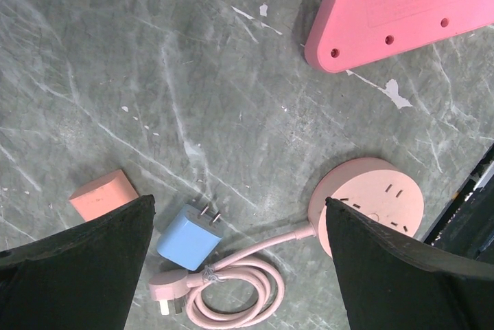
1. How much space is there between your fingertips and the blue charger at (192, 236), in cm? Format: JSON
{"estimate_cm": 11.7}
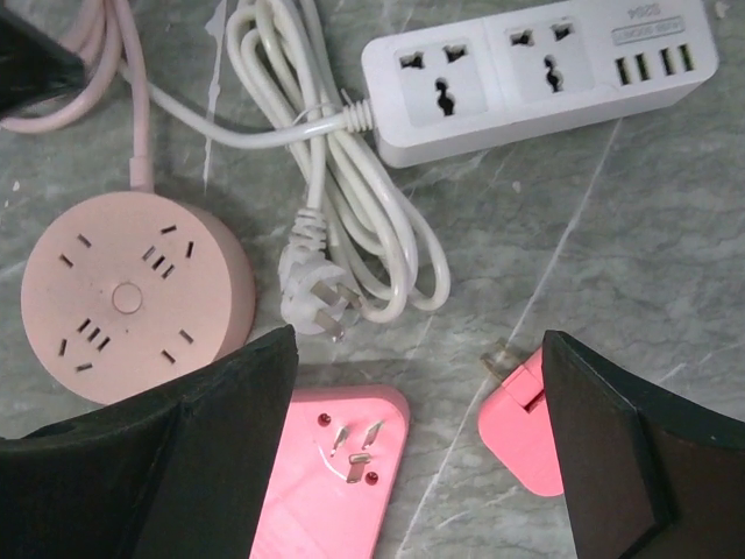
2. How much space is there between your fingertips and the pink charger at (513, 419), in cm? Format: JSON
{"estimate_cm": 11.3}
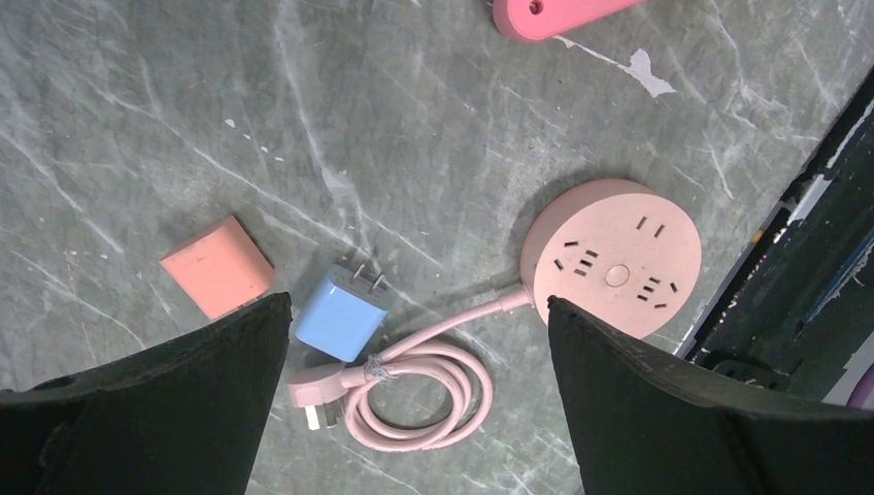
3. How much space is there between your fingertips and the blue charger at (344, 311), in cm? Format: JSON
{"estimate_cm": 11.4}
